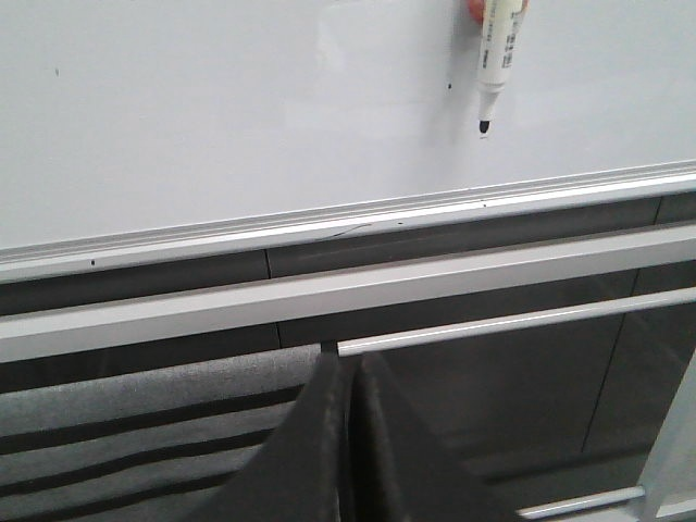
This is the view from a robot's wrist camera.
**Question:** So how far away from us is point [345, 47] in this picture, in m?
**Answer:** About 0.245 meters.

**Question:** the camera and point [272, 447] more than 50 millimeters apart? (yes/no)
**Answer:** Yes.

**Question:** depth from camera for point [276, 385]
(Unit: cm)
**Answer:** About 33.6 centimeters.

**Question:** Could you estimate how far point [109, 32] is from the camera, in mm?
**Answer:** About 223 millimeters.

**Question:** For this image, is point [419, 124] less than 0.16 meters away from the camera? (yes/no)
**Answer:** No.

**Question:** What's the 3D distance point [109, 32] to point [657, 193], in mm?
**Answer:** About 308 millimeters.

